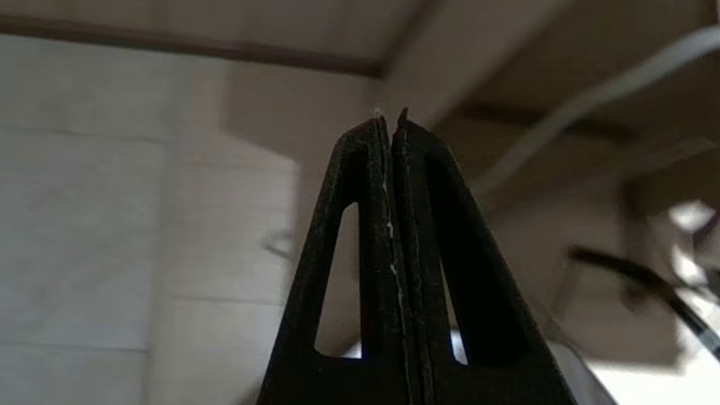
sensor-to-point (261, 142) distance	111 cm.
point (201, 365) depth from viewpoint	105 cm.
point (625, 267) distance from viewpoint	123 cm.
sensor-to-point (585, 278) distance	122 cm.
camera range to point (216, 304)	106 cm.
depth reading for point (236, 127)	110 cm.
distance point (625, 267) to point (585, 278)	7 cm.
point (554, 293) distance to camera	120 cm.
